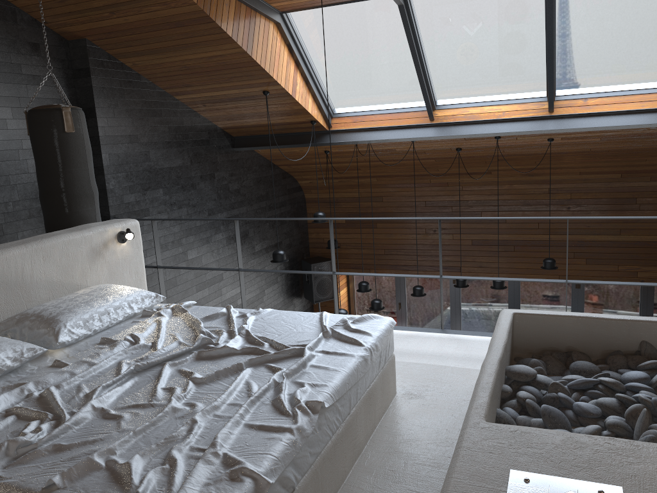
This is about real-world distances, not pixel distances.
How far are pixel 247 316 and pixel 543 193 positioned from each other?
256 inches

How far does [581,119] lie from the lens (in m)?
6.10

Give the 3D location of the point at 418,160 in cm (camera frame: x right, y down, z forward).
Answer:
(127, -120, 810)

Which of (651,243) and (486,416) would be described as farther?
(651,243)

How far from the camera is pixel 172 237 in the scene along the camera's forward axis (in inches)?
257

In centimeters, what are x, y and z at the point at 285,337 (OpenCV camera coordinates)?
(-21, 46, 283)

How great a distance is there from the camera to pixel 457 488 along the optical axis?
64.6 inches

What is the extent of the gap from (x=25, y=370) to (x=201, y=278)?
14.5ft

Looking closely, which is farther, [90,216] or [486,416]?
[90,216]

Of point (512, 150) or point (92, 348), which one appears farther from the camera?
point (512, 150)

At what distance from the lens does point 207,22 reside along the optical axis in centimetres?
485

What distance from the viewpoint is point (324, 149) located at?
7951 millimetres

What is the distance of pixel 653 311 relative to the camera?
28.3 ft

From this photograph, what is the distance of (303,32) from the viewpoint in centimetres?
618

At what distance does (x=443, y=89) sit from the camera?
6.52 meters

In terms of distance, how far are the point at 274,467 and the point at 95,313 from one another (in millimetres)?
1740

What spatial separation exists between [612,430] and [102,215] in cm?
489

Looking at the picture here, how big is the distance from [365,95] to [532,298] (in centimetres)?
461

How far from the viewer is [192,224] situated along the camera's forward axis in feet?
22.5

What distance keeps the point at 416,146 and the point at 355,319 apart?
16.2 ft

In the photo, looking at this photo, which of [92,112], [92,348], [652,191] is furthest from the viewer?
[652,191]

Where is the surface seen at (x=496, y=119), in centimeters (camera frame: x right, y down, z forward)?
(189, -142, 640)

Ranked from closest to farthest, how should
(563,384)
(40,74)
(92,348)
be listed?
(563,384), (92,348), (40,74)
